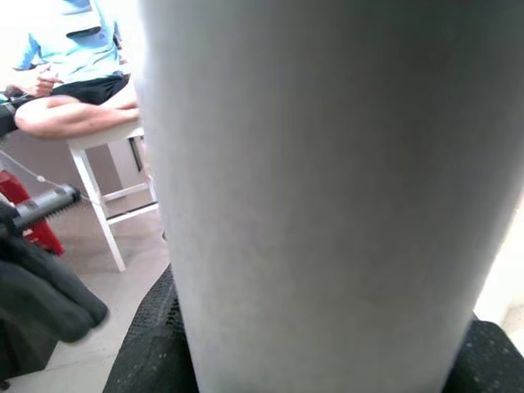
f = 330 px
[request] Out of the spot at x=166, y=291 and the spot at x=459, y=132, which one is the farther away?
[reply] The spot at x=166, y=291.
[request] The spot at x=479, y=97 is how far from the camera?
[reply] About 4 cm.
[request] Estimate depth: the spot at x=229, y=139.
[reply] About 4 cm.
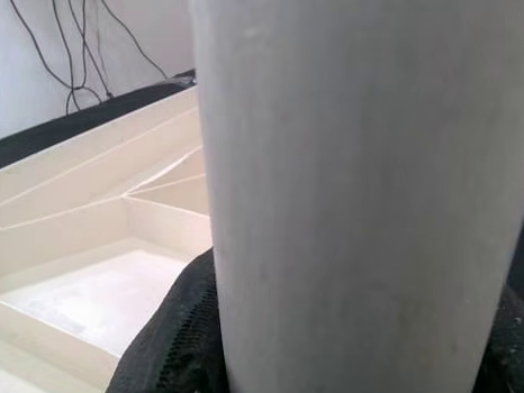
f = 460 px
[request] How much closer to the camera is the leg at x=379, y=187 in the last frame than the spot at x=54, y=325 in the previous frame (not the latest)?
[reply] 12 cm.
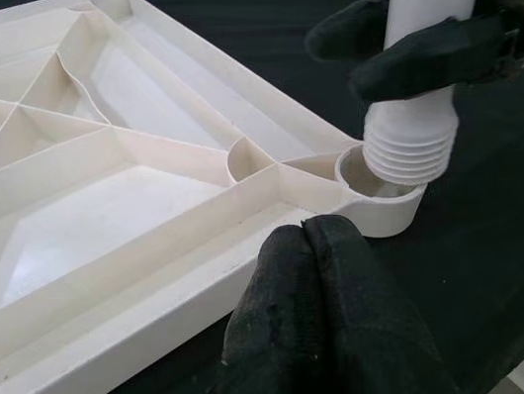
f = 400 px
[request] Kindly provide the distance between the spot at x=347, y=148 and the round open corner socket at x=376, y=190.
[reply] About 3 cm.
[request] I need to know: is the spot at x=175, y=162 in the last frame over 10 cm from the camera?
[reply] Yes.
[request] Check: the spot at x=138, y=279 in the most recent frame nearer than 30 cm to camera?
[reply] Yes.
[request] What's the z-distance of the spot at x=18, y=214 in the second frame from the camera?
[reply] About 30 cm.
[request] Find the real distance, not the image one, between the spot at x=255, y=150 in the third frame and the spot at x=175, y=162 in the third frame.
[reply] About 6 cm.
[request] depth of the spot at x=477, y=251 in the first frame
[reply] About 5 cm.
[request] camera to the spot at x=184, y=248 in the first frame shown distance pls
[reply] About 6 cm.
